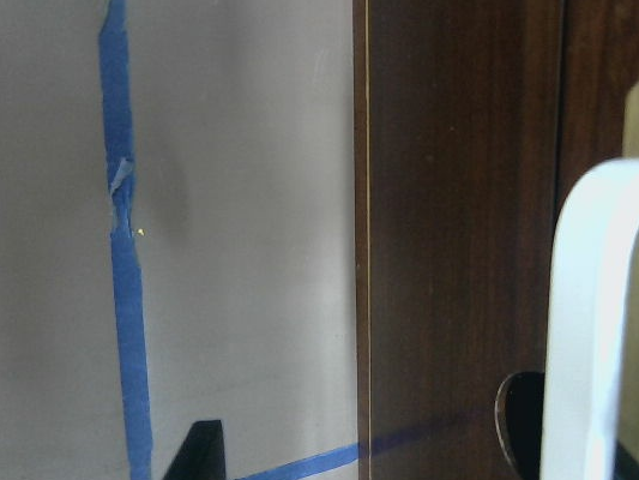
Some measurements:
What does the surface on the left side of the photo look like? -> It is a plain, pale grey surface with strips of blue tape stuck on it.
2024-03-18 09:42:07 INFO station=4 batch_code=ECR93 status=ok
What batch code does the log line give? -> The batch code is ECR93.
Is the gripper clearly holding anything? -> Not that can be seen
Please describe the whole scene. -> A pale grey surface marked with blue tape fills the left side, and a dark brown wood-grain panel runs from top to bottom to the right of it. A rounded white object stands close to the camera at the right edge. Black shapes show at the bottom, one near the left-centre and one beside the white object.
distance camera point 405,251 -> Roughly 226 millimeters from the viewpoint.
